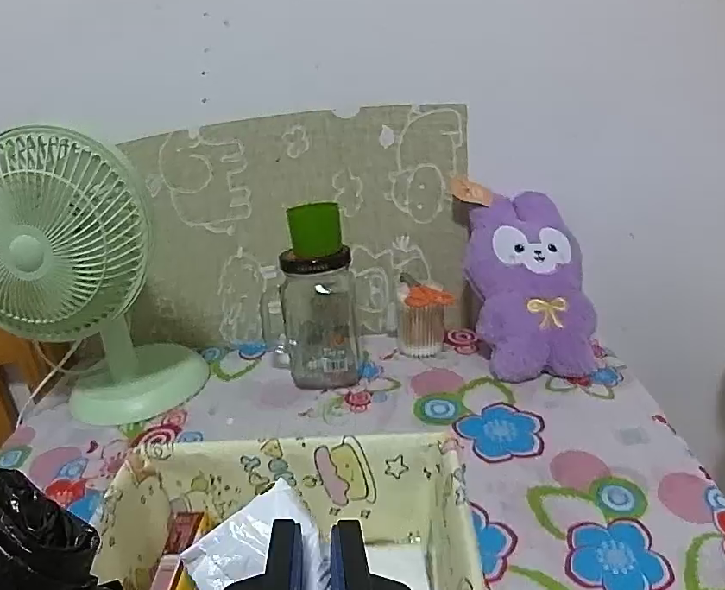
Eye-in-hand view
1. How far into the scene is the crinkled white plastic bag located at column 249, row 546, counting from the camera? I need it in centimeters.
Approximately 11.6 cm.
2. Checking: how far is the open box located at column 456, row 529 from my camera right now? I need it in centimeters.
Approximately 22.7 cm.
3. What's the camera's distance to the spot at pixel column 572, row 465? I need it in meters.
The camera is 0.399 m from the spot at pixel column 572, row 465.
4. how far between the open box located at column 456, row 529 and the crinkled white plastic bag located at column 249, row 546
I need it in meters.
I'd say 0.140 m.
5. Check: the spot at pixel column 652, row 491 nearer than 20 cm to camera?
no
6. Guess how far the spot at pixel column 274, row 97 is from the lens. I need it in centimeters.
It's roughly 59.0 cm from the lens.
